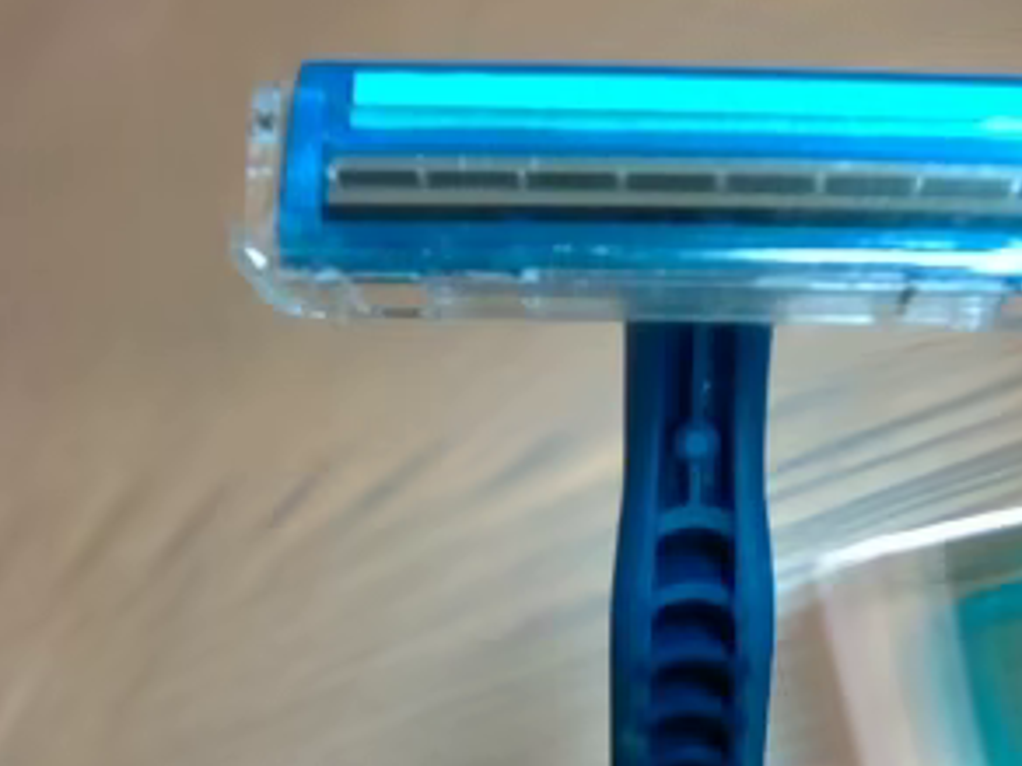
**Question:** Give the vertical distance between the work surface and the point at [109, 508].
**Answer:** It's 0 millimetres up.

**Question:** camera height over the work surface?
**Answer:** The camera is at 347 millimetres.

